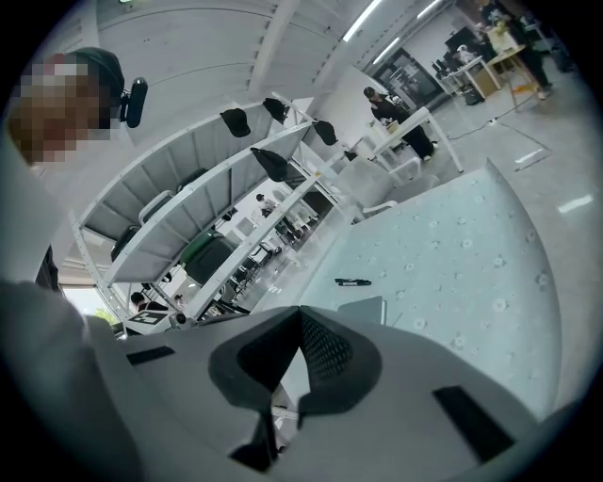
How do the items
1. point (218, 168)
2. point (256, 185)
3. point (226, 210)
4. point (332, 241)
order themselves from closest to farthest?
point (218, 168) → point (332, 241) → point (226, 210) → point (256, 185)

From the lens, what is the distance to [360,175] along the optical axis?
1.097m

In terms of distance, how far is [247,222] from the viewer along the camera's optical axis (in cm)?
532.6

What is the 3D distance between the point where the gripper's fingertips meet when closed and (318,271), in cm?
55.2

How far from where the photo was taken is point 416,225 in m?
0.367

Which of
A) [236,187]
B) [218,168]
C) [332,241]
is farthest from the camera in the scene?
[236,187]

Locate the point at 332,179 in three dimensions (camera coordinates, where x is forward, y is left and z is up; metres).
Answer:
(1.699, -0.385, 0.730)

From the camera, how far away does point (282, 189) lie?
3870mm

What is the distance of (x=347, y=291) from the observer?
0.437 m

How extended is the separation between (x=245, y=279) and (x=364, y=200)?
5734mm

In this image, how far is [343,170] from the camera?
1127 millimetres

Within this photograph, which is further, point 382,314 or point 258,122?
point 258,122

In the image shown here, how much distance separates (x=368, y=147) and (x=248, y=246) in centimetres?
497.4

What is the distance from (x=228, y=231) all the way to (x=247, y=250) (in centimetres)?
502.0

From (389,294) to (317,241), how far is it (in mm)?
877

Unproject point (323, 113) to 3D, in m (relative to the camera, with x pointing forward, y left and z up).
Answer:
(3.868, -0.744, 4.171)

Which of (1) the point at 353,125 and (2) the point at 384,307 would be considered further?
(1) the point at 353,125

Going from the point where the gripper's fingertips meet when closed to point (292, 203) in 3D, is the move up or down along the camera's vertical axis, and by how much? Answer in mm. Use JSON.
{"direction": "up", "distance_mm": 252}

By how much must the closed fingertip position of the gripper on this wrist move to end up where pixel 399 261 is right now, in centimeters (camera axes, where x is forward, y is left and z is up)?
(23.6, -27.7, -1.3)

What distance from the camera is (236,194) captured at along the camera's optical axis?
1.188 metres

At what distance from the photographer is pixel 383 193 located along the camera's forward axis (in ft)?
3.530

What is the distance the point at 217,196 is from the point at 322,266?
89.3 centimetres

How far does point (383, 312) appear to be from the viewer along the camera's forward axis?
0.896 ft

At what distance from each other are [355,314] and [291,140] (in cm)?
143.5

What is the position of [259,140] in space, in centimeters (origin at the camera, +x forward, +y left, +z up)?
(153.9, 52.3, 120.5)

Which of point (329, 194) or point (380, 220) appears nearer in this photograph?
point (380, 220)

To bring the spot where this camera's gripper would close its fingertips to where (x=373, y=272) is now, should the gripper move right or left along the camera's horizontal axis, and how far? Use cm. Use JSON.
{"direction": "right", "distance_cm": 22.7}
